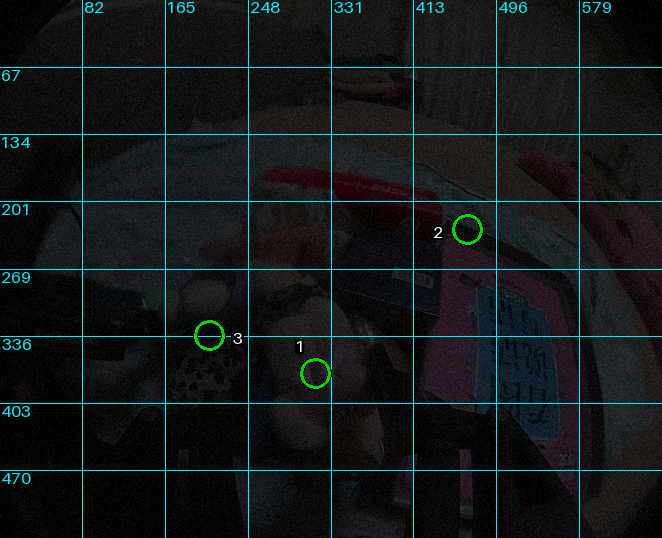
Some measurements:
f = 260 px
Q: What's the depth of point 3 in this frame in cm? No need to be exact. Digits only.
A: 12
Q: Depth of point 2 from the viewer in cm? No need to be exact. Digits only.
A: 28
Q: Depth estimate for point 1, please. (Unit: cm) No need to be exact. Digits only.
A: 10
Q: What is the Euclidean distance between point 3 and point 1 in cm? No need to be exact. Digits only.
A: 6
